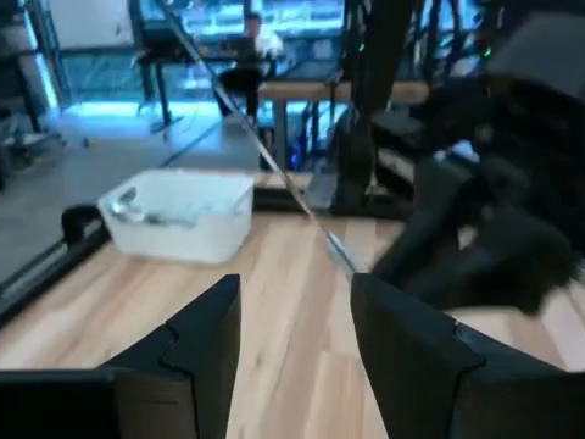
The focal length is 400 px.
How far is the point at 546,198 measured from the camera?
17.8cm

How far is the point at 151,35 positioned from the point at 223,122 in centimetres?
115.2

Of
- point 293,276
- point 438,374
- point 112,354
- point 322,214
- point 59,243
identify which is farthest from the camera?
point 59,243

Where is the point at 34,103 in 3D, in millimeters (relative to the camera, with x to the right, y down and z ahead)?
(-2715, -1227, 3932)

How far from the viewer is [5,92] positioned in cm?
360.8

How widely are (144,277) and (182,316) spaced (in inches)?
18.67

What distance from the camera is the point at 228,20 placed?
414.2 centimetres

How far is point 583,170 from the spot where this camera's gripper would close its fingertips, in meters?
0.135

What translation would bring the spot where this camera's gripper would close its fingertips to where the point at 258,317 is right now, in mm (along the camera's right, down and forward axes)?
(-40, 91, 333)

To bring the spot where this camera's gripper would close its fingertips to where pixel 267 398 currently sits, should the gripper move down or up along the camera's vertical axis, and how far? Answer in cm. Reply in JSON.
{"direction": "down", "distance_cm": 13.9}

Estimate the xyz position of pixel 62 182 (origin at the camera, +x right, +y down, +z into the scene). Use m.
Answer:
(-1.919, -0.311, 3.140)

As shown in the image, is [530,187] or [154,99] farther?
[154,99]

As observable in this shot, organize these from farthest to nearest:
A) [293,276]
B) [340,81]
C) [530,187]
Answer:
1. [340,81]
2. [293,276]
3. [530,187]

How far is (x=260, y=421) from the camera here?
1.074 ft

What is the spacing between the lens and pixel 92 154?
3.744m

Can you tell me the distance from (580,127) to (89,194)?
320.0 centimetres

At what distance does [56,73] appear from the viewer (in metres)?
4.615

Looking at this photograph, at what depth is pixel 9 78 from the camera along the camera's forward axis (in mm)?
3585

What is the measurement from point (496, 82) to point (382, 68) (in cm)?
36.1

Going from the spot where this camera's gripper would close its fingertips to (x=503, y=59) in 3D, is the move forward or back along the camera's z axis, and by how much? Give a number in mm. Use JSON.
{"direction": "forward", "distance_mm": 55}

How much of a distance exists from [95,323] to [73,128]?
15.462 feet

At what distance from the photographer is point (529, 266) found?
17.1cm

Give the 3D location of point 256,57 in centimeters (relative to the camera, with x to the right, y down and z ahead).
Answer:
(-36.7, -161.2, 393.3)

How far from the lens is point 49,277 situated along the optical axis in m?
0.496

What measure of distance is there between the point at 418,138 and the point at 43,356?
1.357 ft

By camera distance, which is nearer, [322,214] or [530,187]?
[530,187]

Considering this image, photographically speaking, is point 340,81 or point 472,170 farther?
point 340,81
